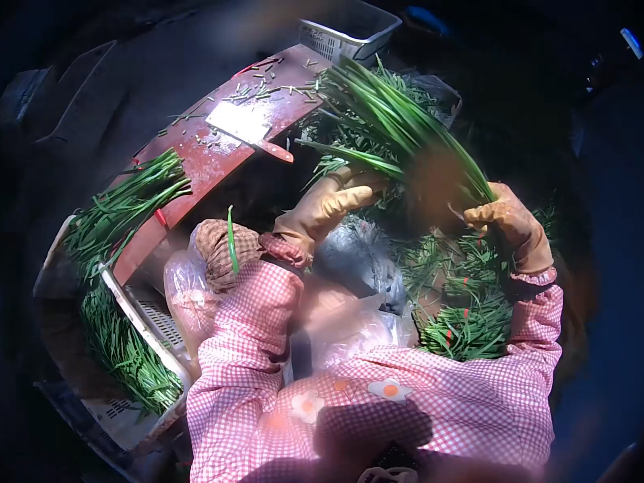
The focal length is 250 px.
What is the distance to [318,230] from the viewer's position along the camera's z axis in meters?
0.338

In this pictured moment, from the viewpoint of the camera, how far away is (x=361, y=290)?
66.3 centimetres

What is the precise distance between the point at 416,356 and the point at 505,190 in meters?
0.260

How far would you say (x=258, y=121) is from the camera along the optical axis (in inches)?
23.18

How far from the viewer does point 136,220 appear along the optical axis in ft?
1.607

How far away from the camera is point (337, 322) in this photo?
1.291 ft

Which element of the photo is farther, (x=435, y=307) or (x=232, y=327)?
(x=435, y=307)

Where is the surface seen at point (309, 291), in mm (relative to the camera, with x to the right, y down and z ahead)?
(-23, 93, 452)

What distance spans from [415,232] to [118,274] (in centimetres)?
100.7

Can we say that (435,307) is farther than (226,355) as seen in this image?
Yes

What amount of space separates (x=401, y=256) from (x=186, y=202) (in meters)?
0.741

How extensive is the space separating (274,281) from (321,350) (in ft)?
0.447

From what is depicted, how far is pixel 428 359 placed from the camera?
28.5 centimetres

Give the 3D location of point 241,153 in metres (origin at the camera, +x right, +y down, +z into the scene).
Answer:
(-0.202, -0.222, 0.573)

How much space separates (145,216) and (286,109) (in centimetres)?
46.8

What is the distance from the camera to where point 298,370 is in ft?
1.090

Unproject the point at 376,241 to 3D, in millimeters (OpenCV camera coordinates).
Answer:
(183, 0, 827)

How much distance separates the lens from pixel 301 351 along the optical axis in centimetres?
34.7

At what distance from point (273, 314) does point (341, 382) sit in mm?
126

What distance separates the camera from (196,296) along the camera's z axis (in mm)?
413
